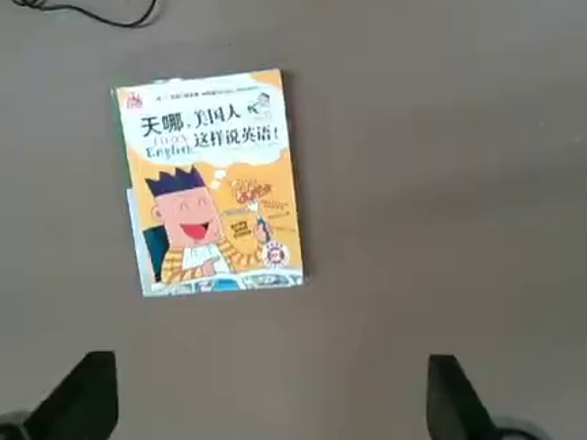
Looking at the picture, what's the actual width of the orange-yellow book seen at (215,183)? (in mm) 184 mm
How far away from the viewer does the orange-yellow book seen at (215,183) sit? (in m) 0.575 m
